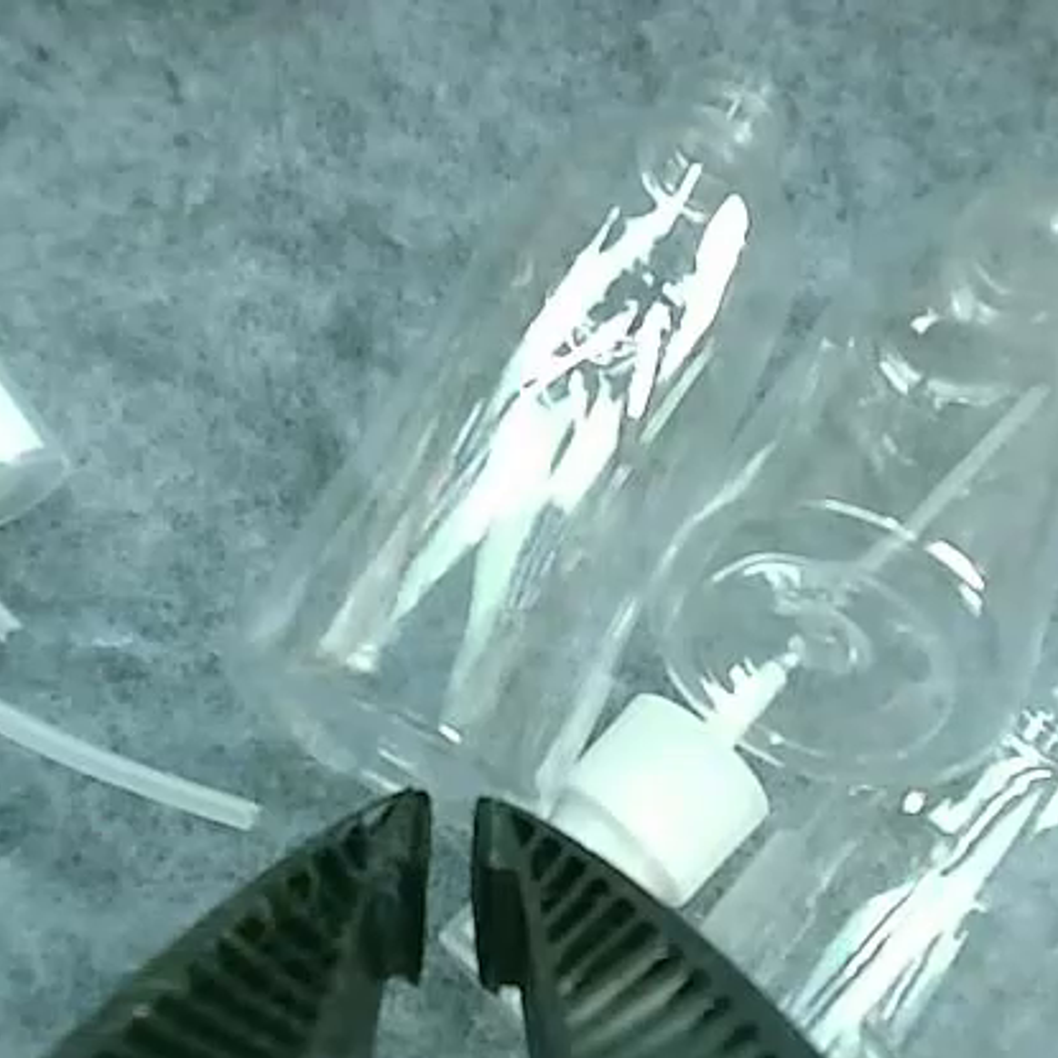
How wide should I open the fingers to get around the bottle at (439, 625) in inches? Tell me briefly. Maybe 1.8 in.
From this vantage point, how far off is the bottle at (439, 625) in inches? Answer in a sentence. The camera is 5.9 in from the bottle at (439, 625).
